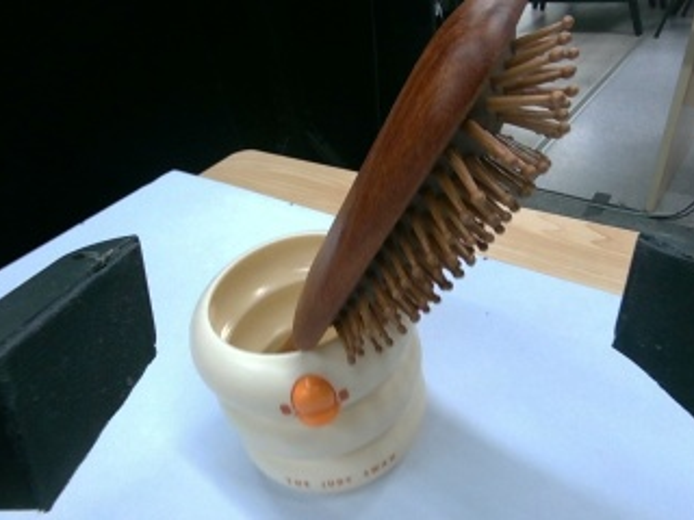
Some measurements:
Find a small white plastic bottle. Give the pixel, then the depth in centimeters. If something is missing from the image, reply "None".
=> None
How far is pixel 625,482 located from pixel 63,66? (Unit: centimeters) No need to be exact.
=> About 120 centimeters
Determine whether pixel 497,343 is positioned farther from the camera than pixel 70,31. (Y/N)
=> N
